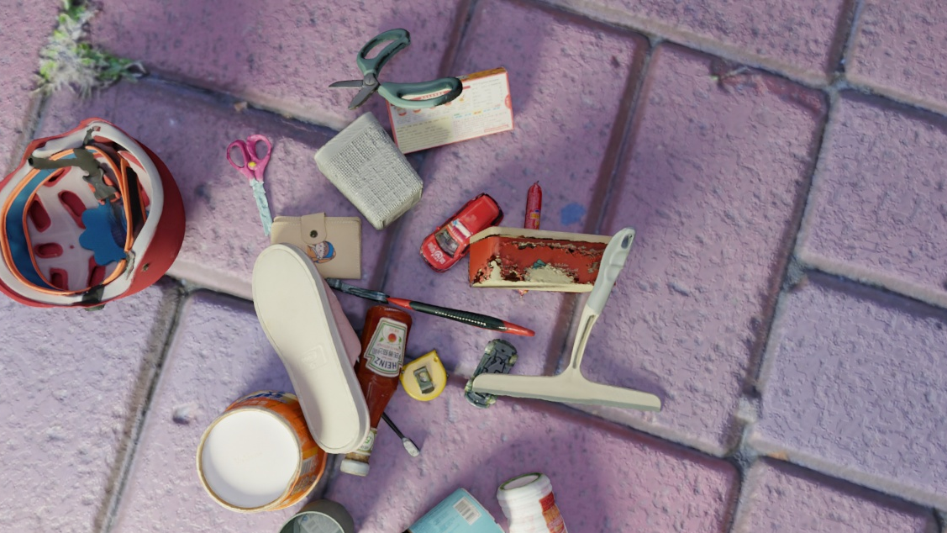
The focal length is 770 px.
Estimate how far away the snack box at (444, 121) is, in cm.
98.2
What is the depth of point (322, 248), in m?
0.976
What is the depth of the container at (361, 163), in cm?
96.4
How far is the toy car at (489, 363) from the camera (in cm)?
96.7
